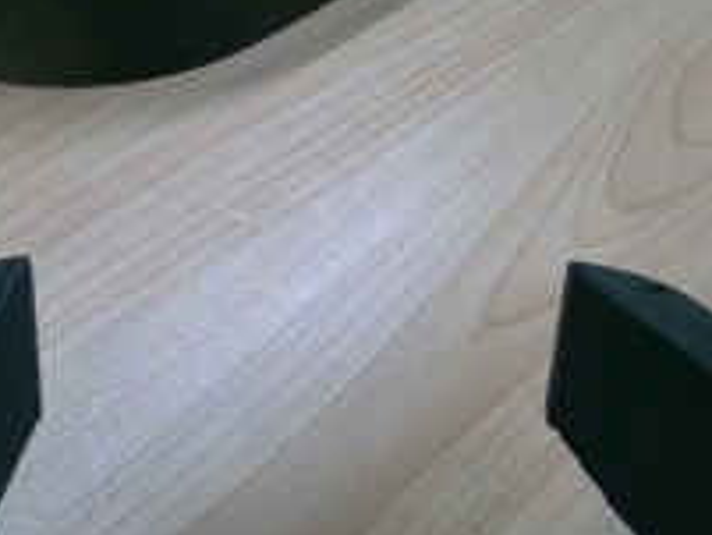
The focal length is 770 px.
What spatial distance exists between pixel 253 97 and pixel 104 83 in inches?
1.46

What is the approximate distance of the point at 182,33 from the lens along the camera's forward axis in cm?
18.2

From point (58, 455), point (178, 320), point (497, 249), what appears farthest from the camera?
point (497, 249)

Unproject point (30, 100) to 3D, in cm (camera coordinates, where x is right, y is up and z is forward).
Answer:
(-8.0, 4.1, 17.8)

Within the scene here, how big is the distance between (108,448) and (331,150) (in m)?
0.09

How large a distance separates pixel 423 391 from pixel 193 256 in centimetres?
5.4

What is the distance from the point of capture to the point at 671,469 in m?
0.08

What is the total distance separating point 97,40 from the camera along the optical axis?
173 mm

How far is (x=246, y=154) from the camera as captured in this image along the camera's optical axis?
0.18 meters

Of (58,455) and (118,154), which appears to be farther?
(118,154)

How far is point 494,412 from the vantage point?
14.8 cm

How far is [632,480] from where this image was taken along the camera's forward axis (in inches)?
3.52

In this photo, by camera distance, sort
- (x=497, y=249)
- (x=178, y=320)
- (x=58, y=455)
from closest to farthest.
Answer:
(x=58, y=455), (x=178, y=320), (x=497, y=249)

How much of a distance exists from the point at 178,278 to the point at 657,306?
94 millimetres

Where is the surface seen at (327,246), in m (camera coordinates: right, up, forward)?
(-0.007, 0.005, 0.165)

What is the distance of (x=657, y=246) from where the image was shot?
0.18m

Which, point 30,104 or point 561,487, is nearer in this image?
point 561,487

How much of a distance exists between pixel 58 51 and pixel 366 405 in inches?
4.30

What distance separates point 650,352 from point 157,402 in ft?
0.28

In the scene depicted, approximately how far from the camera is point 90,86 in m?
0.18

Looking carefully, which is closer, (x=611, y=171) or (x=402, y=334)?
(x=402, y=334)

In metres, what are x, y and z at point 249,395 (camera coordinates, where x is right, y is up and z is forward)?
(-0.020, -0.024, 0.142)

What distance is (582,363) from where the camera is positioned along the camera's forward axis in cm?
9.7
